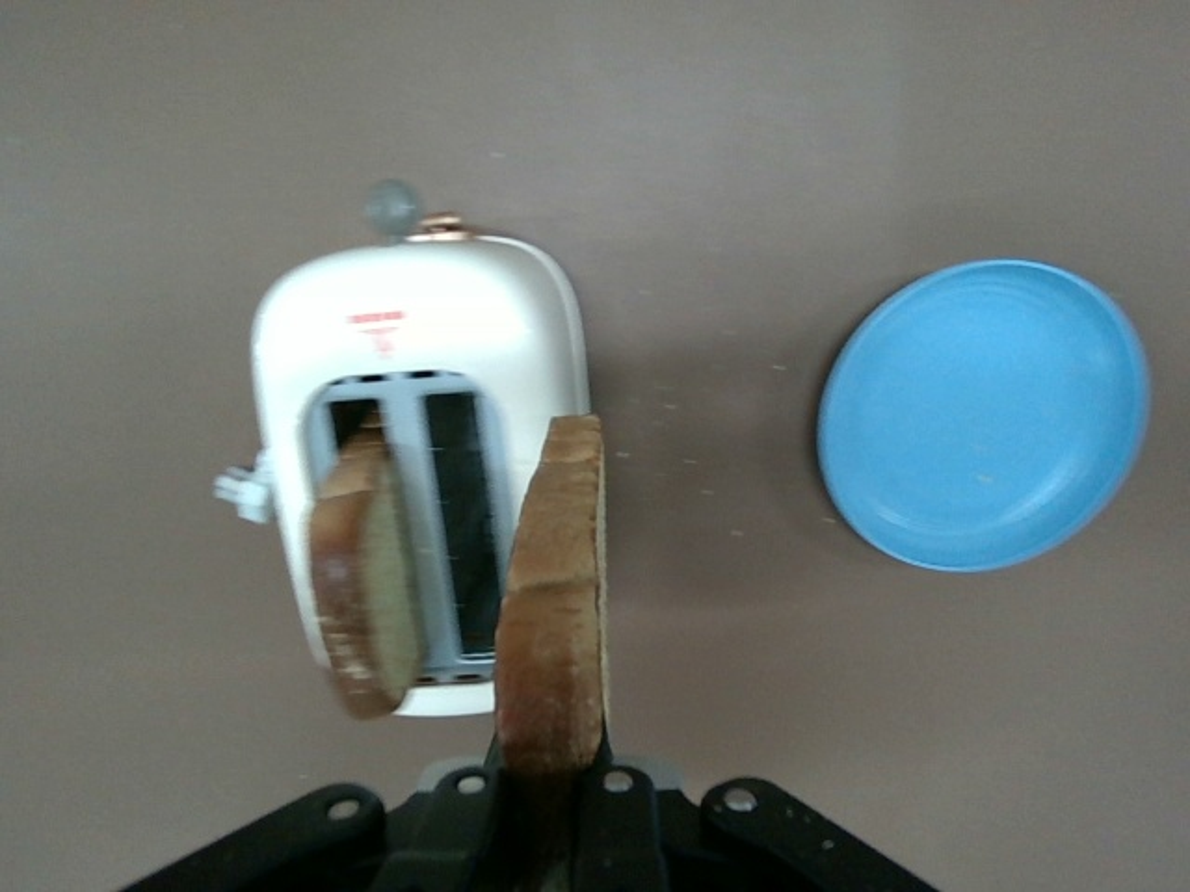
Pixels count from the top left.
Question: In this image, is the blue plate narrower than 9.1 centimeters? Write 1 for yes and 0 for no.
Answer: 0

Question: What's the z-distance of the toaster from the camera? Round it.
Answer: 29 centimeters

